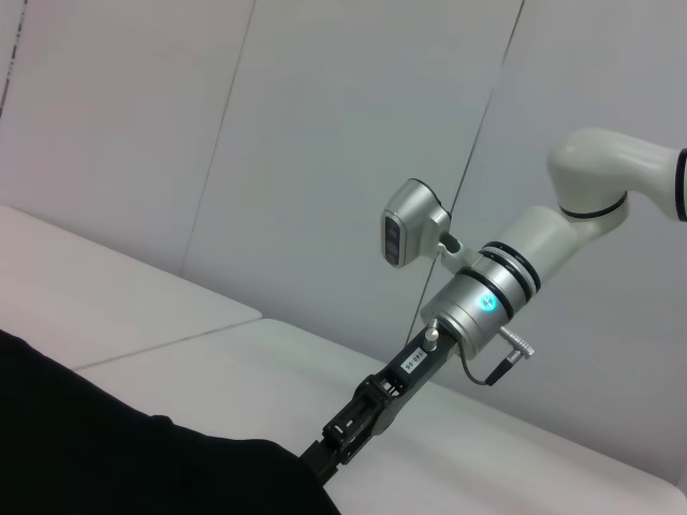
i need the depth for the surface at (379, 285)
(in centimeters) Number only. 90
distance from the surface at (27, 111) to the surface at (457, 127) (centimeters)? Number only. 66
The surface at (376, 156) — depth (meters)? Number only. 0.89
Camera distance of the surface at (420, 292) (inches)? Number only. 35
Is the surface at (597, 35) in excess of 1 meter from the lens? nope
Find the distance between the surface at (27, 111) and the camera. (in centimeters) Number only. 102
